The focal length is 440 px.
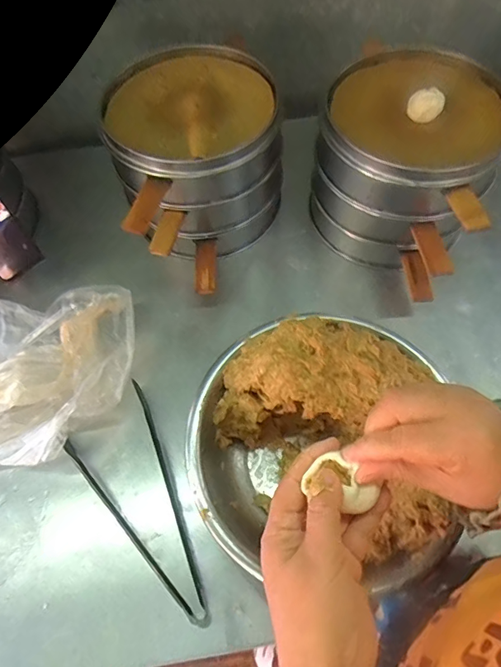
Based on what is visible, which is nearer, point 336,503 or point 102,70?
point 336,503

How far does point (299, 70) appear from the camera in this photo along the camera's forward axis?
774 millimetres

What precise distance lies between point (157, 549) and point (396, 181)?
20.10 inches

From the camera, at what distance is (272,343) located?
48.0cm

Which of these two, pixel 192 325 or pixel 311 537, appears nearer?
pixel 311 537

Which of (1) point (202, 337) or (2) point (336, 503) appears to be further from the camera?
(1) point (202, 337)

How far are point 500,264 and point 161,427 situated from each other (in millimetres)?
545

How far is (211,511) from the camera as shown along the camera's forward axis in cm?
41.5

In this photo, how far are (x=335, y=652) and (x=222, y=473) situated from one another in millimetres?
273

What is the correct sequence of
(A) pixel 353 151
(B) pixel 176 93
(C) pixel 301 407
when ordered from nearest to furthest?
1. (C) pixel 301 407
2. (A) pixel 353 151
3. (B) pixel 176 93

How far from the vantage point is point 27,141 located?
0.778 metres

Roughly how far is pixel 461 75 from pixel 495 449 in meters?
0.523

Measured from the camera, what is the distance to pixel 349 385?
45.5 centimetres

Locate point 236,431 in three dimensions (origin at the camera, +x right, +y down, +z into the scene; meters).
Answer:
(-0.016, 0.115, 0.513)

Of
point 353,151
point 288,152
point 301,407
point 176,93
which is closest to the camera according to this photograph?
point 301,407

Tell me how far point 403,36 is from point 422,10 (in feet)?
0.141

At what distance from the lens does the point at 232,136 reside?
55.9cm

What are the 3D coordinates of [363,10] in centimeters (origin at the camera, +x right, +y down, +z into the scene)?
(18.2, -52.1, 70.8)

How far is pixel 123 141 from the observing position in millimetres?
543

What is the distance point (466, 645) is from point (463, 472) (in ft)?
0.291

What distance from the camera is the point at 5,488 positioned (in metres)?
0.543

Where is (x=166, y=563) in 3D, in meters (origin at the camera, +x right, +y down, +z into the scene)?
(-0.096, 0.261, 0.499)

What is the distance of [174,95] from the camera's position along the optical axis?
591mm
